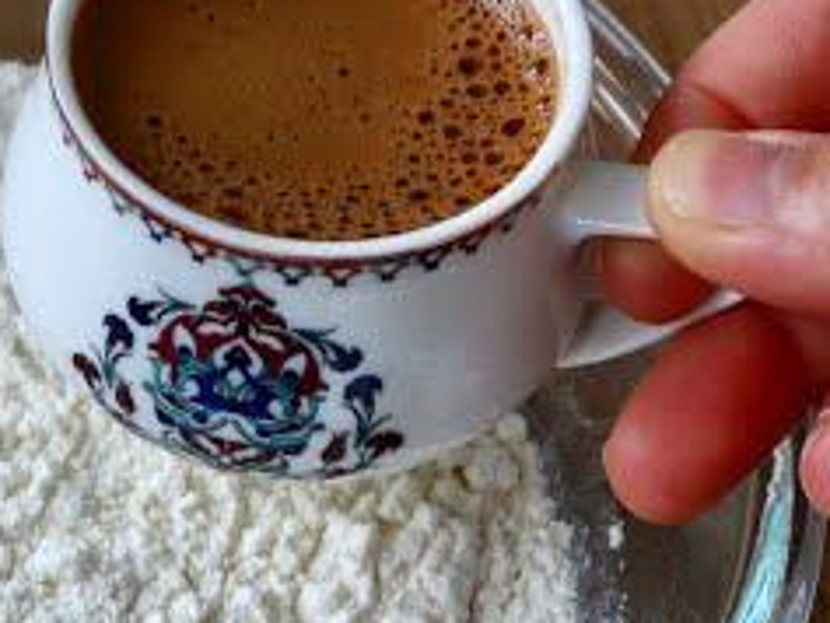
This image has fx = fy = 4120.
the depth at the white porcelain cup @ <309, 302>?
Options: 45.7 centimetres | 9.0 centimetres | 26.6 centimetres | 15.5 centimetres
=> 45.7 centimetres
